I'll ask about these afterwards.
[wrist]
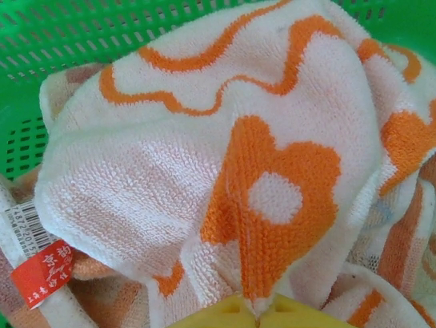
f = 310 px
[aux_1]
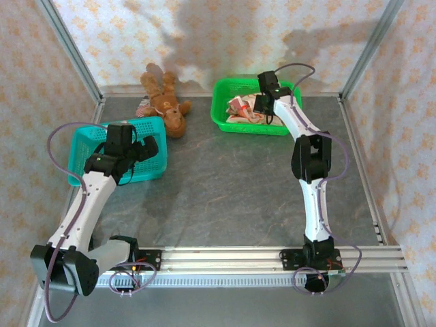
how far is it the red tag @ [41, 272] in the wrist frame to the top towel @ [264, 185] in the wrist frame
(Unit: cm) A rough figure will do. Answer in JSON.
{"estimate_cm": 9}
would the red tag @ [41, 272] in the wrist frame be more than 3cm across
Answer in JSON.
{"estimate": false}
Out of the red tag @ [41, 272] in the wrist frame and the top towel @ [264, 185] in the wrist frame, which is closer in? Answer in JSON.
{"estimate": "top towel"}
